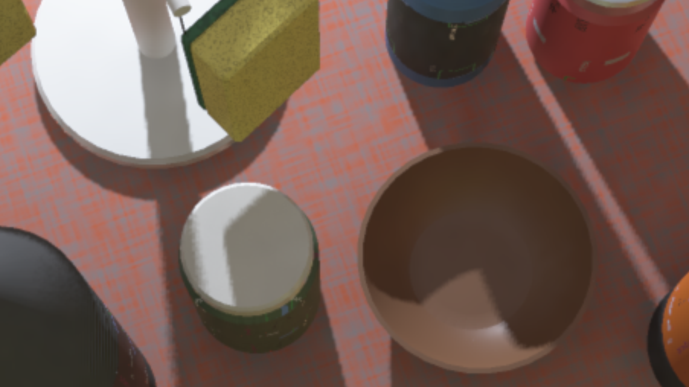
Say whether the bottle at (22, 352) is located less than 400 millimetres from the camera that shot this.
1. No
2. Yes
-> 1
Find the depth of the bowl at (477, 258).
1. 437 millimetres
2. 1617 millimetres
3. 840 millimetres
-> 3
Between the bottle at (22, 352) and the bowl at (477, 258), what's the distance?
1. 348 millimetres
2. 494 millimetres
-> 1
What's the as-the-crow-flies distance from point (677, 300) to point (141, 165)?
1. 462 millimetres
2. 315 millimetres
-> 2
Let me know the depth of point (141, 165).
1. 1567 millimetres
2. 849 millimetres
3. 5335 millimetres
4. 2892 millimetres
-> 2
